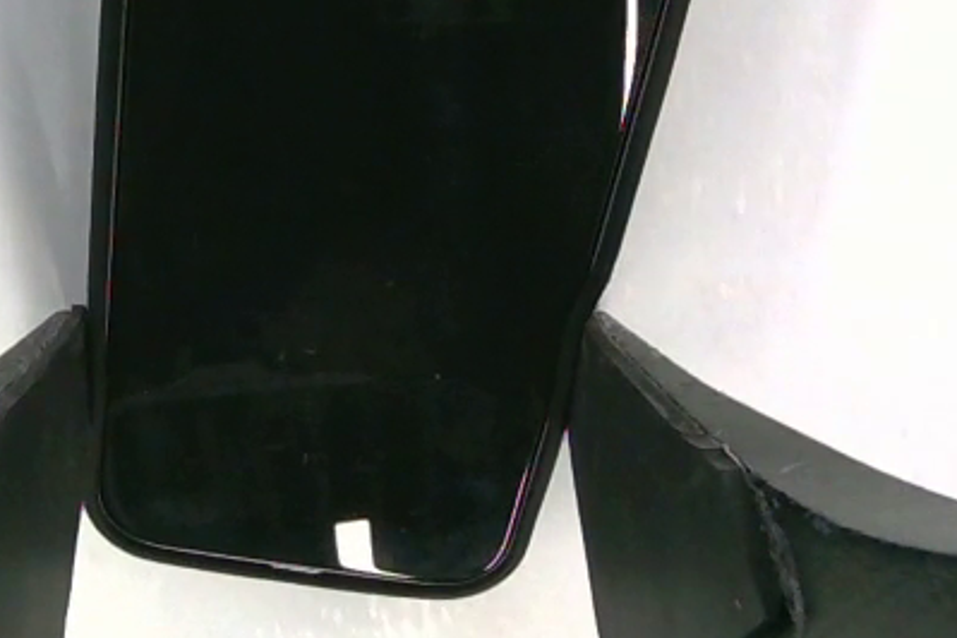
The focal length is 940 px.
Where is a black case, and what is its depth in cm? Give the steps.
Pixel: (358, 106)
Endpoints: (101, 82), (651, 126)
Size in pixels = sqrt((651 - 101)**2 + (126 - 82)**2) = 552 px
True size ~ 7.9 cm
Distance from the camera = focal length * true size / size in pixels = 940 * 7.9 / 552 = 13.5 cm
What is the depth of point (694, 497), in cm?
9.4
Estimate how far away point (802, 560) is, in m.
0.07
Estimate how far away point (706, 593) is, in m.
0.09
